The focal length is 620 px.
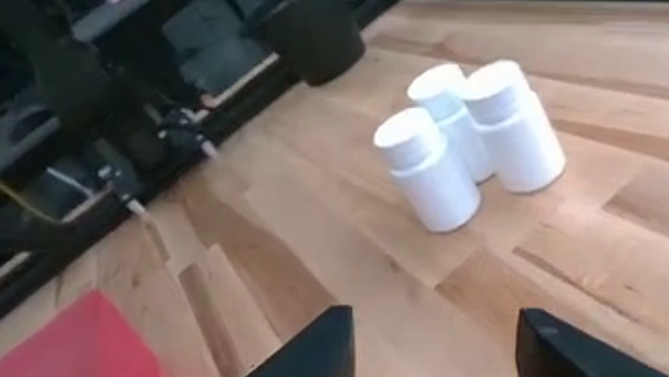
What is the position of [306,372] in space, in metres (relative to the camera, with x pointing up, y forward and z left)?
(-0.024, 0.079, 0.004)

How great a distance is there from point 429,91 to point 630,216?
140 mm

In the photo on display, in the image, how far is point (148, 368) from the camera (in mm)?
425

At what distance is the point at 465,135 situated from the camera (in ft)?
1.235

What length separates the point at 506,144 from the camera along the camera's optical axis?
1.138ft

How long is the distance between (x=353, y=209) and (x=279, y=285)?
0.080m

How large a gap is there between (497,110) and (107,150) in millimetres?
527

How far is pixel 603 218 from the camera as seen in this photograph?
0.313 metres

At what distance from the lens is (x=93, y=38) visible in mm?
1189

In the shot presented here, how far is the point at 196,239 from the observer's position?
590 millimetres

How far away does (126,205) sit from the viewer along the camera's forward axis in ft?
2.474

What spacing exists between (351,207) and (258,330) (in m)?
0.118

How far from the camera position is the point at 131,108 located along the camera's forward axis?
0.716 m

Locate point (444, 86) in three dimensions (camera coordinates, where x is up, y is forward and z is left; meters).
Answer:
(0.062, 0.372, -0.068)

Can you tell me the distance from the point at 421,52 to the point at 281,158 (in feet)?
0.591

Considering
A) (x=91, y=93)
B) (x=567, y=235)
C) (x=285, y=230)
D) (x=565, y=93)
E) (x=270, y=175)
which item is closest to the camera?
(x=567, y=235)

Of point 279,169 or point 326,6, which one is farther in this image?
point 326,6

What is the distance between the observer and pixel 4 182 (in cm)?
120.9

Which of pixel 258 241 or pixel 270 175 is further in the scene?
pixel 270 175

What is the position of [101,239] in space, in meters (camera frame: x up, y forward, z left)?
(-0.062, 0.746, 0.275)

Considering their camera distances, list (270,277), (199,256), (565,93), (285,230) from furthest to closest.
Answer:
(199,256) > (285,230) > (270,277) > (565,93)

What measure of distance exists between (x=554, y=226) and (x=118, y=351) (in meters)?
0.277

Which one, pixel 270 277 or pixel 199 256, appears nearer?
pixel 270 277
